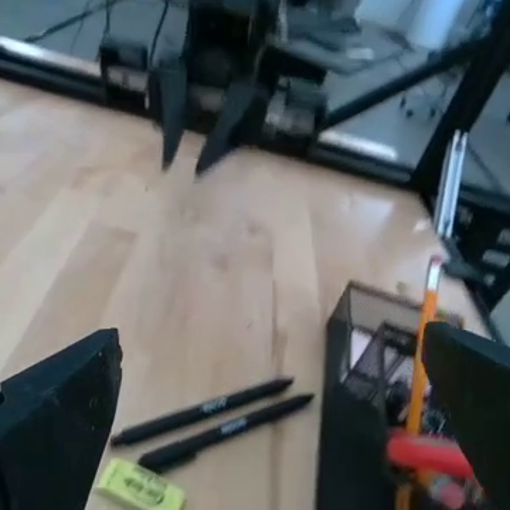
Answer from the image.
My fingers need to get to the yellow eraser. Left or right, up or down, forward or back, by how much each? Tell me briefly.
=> Should be 6.6 cm left, 15.7 cm down and 10.6 cm forward.
